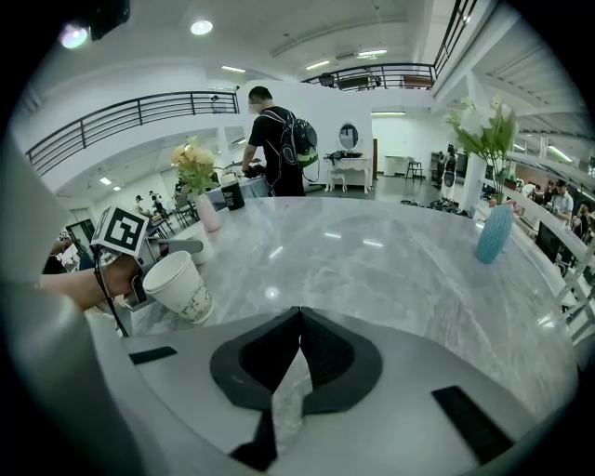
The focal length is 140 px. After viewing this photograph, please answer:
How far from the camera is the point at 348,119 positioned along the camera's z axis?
243.5 centimetres

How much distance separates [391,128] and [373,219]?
5.27m

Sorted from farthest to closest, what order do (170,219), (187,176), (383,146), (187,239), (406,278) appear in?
(383,146)
(170,219)
(187,176)
(187,239)
(406,278)

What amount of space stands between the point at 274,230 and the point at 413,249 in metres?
0.32

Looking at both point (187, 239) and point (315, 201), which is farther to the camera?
point (315, 201)

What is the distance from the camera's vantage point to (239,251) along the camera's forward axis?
0.31 metres

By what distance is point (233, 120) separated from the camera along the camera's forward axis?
337.3cm

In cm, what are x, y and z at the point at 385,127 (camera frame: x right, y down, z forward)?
(267.5, -357.3, 334.9)

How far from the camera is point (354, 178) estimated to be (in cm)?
288.8

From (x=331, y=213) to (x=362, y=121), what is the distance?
342.0 centimetres

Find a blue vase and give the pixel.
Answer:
[493,232]

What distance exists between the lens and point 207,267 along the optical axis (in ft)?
0.90

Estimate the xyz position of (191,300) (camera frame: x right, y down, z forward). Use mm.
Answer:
(-140, 77, 144)

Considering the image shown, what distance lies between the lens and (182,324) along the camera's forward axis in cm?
15.8

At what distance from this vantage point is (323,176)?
316.4cm

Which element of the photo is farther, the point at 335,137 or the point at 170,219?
the point at 170,219

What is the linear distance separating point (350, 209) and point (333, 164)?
2835 millimetres

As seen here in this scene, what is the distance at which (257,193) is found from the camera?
1.29m
